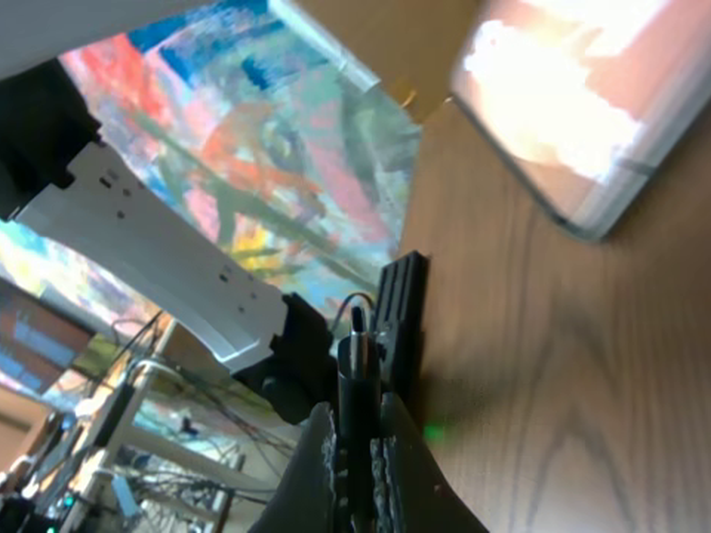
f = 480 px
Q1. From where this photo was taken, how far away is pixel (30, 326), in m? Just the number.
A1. 1.723

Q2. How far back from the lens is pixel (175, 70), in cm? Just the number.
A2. 90.5

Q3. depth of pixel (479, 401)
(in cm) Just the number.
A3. 40.8

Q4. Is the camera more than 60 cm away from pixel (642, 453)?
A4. Nope

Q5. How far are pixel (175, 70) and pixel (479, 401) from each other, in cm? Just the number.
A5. 82.9

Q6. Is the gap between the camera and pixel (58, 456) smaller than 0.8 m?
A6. Nope

